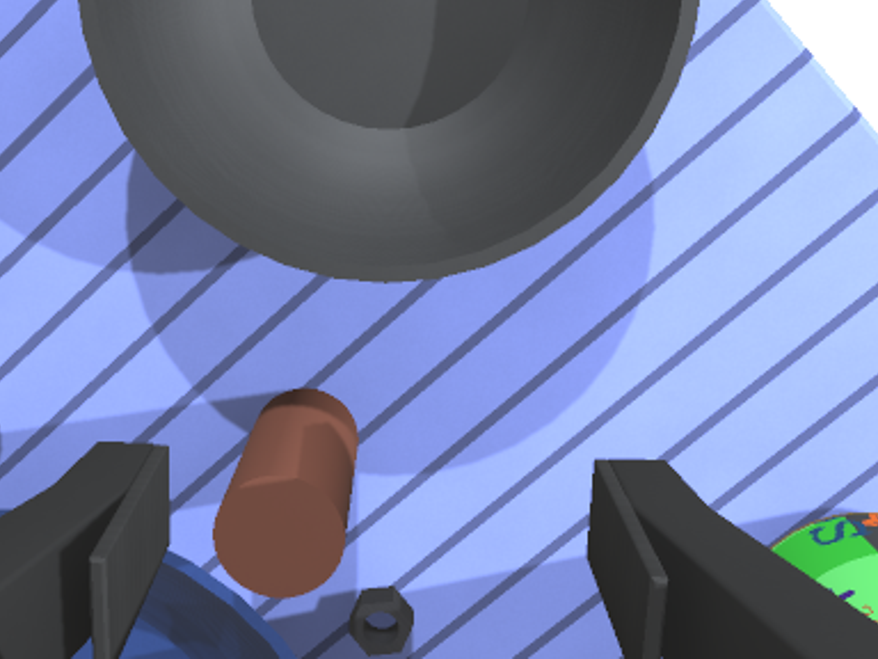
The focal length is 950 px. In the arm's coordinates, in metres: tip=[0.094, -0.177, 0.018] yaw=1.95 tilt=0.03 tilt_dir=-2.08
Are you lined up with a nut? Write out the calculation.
Nut: at (376, 634)
Going straight down, the gripper lands at: (387, 386)
Gap right in the image ≈ 0.000 m
Gap up in the image ≈ -0.059 m
Image right, in the arm's axes = (cos(yaw), sin(yaw)) = (cos(1.95), sin(1.95)) = (-0.370, 0.929)
Image up, in the arm's axes = (-sin(yaw), cos(yaw)) = (-0.929, -0.370)
Move = gap right × image right + gap up × image up = 0.000 × (-0.370, 0.929) + (-0.059) × (-0.929, -0.370) = (0.055, 0.022) m
Target = tip + move = (0.094, -0.177) + (0.055, 0.022) = (0.149, -0.155) m
Distance to move = √(0.055² + 0.022²) = 0.059 m
Lined up (within 0.02 m)? 0.059 ≥ 0.02, so no
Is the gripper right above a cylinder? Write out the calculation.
Cylinder: at (289, 497)
Going straight down, the gripper lands at: (387, 386)
Gap right in the image ≈ -0.016 m
Gap up in the image ≈ -0.005 m
Image right, in the arm's axes = (cos(yaw), sin(yaw)) = (cos(1.95), sin(1.95)) = (-0.370, 0.929)
Image up, in the arm's axes = (-sin(yaw), cos(yaw)) = (-0.929, -0.370)
Move = gap right × image right + gap up × image up = -0.016 × (-0.370, 0.929) + (-0.005) × (-0.929, -0.370) = (0.011, -0.013) m
Target = tip + move = (0.094, -0.177) + (0.011, -0.013) = (0.105, -0.190) m
Distance to move = √(0.011² + (-0.013)²) = 0.017 m
Lined up (within 0.02 m)? 0.017 < 0.02, so yes
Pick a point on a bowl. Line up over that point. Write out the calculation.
Bowl: at (389, 33)
Going straight down, the gripper lands at: (387, 386)
Gap right in the image ≈ -0.001 m
Gap up in the image ≈ 0.076 m
Image right, in the arm's axes = (cos(yaw), sin(yaw)) = (cos(1.95), sin(1.95)) = (-0.370, 0.929)
Image up, in the arm's axes = (-sin(yaw), cos(yaw)) = (-0.929, -0.370)
Move = gap right × image right + gap up × image up = -0.001 × (-0.370, 0.929) + 0.076 × (-0.929, -0.370) = (-0.070, -0.029) m
Target = tip + move = (0.094, -0.177) + (-0.070, -0.029) = (0.024, -0.206) m
Distance to move = √((-0.070)² + (-0.029)²) = 0.076 m
Lined up to begin with (within 0.02 m)? 0.076 ≥ 0.02, so no
